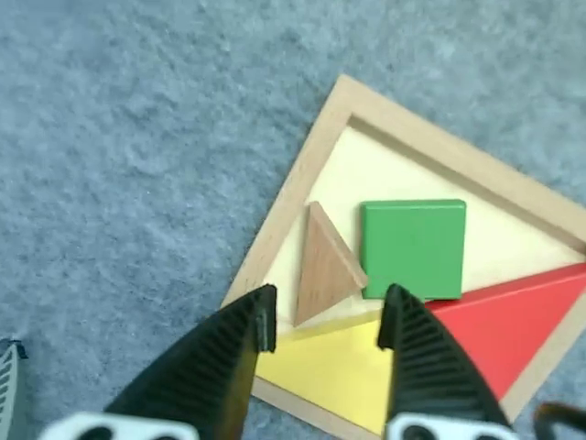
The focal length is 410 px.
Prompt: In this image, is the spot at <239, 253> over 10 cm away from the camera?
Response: Yes

